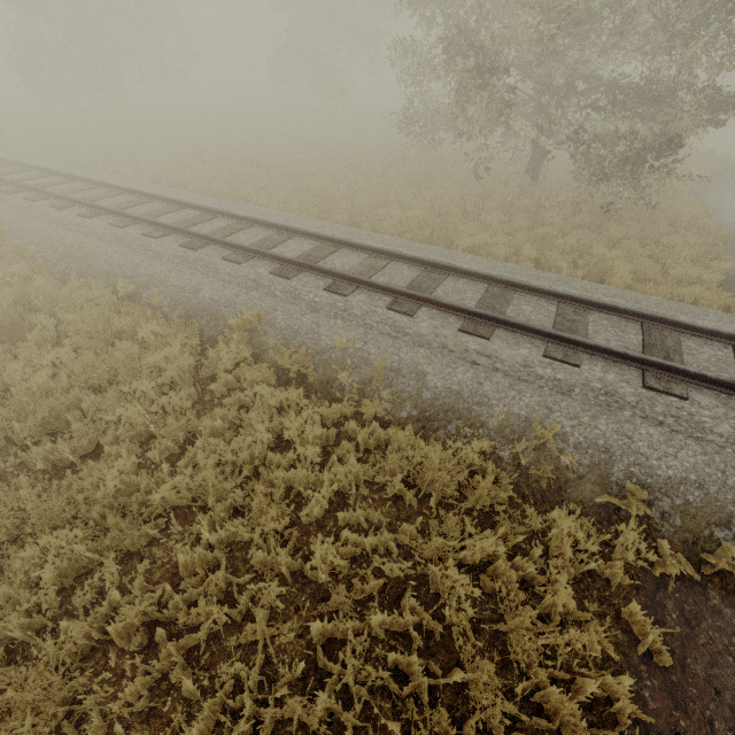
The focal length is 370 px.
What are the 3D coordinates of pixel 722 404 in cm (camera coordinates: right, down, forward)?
(495, 52, 512)

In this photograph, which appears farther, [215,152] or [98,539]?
[215,152]

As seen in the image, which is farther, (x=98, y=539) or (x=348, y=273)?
(x=348, y=273)

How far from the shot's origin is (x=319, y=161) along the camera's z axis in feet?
58.6

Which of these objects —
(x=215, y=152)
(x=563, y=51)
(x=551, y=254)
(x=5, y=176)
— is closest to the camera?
(x=551, y=254)

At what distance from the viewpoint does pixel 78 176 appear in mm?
12711

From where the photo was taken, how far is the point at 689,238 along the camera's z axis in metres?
11.0

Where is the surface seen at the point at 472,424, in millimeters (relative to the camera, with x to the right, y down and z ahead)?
(1467, 793, 5129)

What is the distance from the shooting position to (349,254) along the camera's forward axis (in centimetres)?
877

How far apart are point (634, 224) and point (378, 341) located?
10.7m

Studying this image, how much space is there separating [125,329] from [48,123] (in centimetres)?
2795

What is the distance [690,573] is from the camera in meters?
3.83

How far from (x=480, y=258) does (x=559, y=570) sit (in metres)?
7.28

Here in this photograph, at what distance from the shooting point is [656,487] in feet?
14.4

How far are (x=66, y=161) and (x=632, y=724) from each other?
22.6 meters

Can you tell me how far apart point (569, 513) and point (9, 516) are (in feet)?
21.4

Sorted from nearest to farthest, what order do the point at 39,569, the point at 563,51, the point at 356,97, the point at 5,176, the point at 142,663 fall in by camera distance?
the point at 142,663, the point at 39,569, the point at 563,51, the point at 5,176, the point at 356,97

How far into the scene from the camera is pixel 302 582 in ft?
12.8

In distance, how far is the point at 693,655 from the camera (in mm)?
3516

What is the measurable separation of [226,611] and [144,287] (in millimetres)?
6760

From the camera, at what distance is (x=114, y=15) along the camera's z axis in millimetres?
25250

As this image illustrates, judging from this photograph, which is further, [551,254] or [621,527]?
[551,254]
